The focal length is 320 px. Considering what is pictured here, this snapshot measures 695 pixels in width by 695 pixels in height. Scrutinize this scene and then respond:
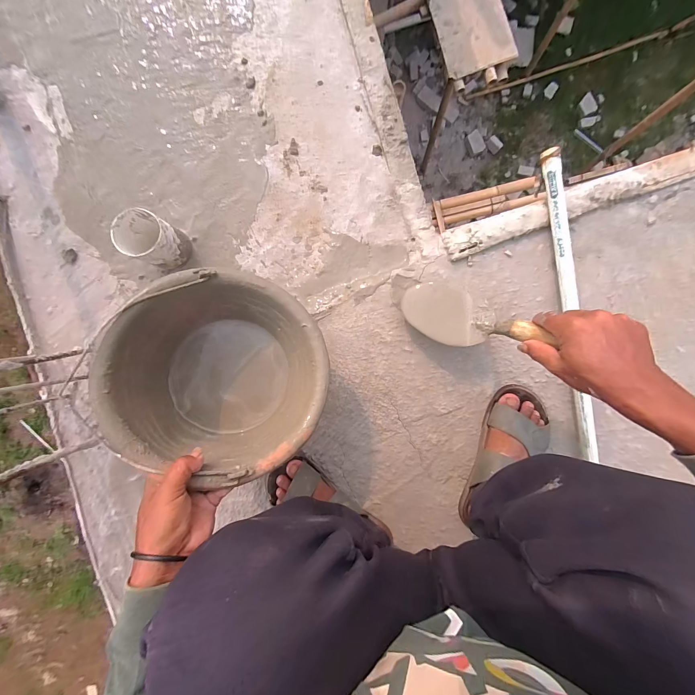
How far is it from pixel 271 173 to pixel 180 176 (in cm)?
17.5

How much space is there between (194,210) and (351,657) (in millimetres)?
655

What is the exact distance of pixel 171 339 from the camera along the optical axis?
44.6cm

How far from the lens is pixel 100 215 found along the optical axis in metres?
0.583

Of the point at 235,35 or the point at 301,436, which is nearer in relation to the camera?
the point at 301,436

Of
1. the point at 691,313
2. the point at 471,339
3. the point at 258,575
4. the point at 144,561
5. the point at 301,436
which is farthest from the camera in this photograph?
the point at 691,313

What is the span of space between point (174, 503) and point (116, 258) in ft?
1.641

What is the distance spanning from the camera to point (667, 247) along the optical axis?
523 millimetres

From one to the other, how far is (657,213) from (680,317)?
0.584 feet

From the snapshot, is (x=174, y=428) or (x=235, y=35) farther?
(x=235, y=35)

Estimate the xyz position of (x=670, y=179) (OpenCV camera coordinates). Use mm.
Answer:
(522, -271, 510)

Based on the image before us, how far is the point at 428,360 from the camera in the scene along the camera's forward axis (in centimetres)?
54.6

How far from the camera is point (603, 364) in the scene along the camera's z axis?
0.996 ft

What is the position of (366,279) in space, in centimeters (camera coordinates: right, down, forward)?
(3.4, -11.8, 54.8)

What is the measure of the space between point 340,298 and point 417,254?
152 mm

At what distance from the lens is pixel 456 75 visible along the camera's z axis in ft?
6.673

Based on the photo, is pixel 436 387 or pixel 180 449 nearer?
pixel 180 449

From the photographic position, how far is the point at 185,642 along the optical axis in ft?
0.547

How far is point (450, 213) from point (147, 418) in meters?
2.299

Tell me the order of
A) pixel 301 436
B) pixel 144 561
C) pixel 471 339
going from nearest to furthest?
pixel 144 561 < pixel 301 436 < pixel 471 339

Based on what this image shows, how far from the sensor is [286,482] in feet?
1.737

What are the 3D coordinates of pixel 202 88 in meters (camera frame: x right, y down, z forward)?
(-0.262, -0.469, 0.572)

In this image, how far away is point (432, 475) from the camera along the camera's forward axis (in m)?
0.561
